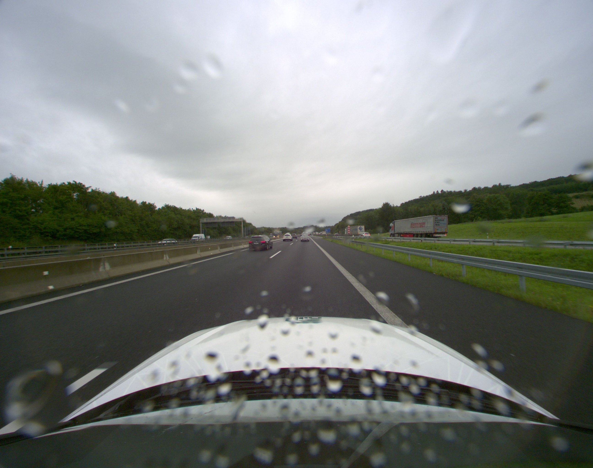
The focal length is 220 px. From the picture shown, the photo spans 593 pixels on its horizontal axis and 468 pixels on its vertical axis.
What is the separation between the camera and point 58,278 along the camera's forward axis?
21.5 feet

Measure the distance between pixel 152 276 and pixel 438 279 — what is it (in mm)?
10157

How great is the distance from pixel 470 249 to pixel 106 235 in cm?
6335

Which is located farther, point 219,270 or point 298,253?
point 298,253

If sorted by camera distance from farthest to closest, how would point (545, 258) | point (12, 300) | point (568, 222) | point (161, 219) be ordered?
1. point (161, 219)
2. point (568, 222)
3. point (545, 258)
4. point (12, 300)

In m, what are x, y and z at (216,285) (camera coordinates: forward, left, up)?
(6.67, 2.52, -1.56)

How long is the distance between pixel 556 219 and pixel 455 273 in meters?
50.6

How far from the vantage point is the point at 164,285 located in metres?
6.91

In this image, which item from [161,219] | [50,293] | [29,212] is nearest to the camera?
[50,293]

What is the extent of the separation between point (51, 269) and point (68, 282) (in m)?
0.58

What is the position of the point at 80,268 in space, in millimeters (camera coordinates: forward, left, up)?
(7244, 7185, -1168)

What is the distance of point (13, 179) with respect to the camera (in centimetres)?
3851

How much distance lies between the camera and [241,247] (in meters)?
24.7

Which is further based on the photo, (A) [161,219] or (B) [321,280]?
(A) [161,219]

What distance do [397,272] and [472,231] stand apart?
46031 mm

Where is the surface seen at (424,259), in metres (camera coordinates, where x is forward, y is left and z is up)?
(12.06, -6.71, -1.42)

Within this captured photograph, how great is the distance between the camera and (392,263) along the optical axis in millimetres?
11036

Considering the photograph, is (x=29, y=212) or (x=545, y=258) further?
(x=29, y=212)

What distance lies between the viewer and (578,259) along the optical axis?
7164mm

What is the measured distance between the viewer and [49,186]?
41.3 metres

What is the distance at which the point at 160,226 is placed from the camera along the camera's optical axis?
6530cm

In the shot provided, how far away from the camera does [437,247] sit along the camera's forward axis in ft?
48.4

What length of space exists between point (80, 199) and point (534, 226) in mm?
83589
